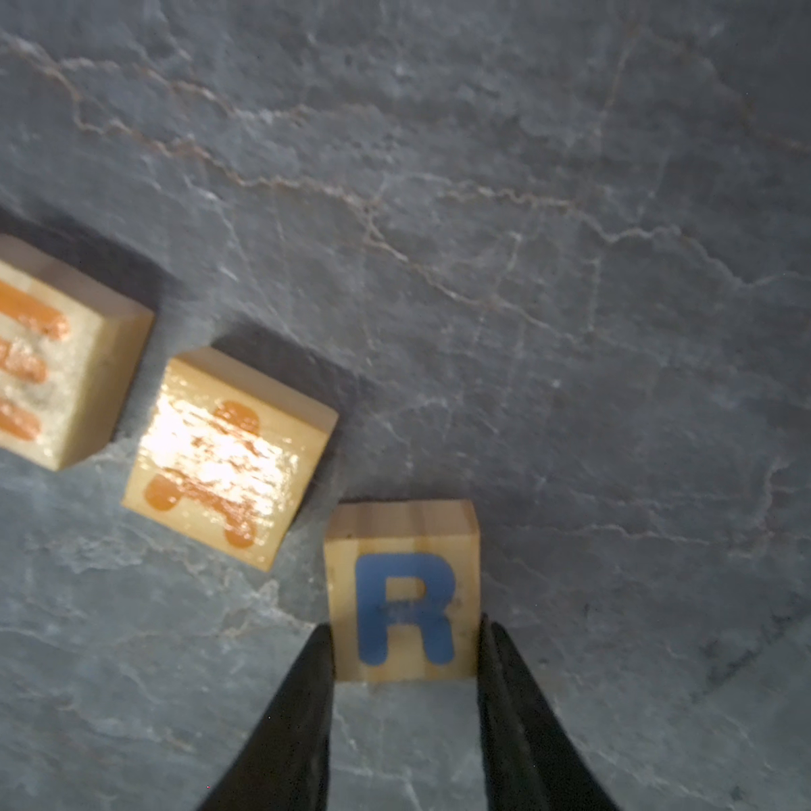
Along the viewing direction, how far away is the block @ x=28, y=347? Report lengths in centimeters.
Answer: 7.8 centimetres
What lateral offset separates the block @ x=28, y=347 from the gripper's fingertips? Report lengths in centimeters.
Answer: left by 6.4 centimetres
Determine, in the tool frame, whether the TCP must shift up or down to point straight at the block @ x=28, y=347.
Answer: up
